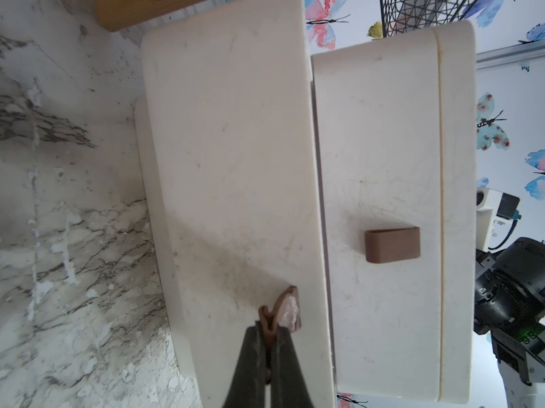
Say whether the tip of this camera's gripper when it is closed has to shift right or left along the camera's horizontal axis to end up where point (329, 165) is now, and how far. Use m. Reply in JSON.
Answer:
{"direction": "right", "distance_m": 0.043}

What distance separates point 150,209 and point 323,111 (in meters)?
0.17

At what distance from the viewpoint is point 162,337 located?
0.21m

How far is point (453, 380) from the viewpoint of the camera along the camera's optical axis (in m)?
0.17

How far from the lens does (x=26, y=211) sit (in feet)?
0.38

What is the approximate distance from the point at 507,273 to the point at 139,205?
0.46 meters

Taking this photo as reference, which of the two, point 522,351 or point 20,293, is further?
point 522,351

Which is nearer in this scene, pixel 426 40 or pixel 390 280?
pixel 426 40

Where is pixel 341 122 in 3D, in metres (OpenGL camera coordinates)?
(0.046, 0.051, -0.156)

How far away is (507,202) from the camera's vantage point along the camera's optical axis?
1.057ft

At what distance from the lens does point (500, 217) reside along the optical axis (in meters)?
0.33

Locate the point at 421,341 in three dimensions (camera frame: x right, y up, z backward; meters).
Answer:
(0.110, -0.096, -0.173)

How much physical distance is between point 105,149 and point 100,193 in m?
0.03

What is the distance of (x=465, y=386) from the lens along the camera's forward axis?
17.3 cm

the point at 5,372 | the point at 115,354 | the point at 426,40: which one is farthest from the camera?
the point at 115,354

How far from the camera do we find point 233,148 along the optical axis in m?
0.10

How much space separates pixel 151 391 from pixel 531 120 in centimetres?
95.6

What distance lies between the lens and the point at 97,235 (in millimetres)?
153

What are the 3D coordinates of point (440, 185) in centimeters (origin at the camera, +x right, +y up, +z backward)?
(10.9, 1.1, -15.4)

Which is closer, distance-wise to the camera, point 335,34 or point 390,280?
point 390,280

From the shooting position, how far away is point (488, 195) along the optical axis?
1.045ft

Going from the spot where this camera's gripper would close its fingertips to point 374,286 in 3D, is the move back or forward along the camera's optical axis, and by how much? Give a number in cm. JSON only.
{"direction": "forward", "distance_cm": 8.0}

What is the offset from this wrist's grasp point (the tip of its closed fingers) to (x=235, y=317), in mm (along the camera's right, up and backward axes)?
(-17, -7, -31)

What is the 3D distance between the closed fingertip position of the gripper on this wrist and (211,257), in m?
0.05

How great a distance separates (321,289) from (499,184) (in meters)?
0.79

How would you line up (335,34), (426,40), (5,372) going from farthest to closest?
(335,34)
(426,40)
(5,372)
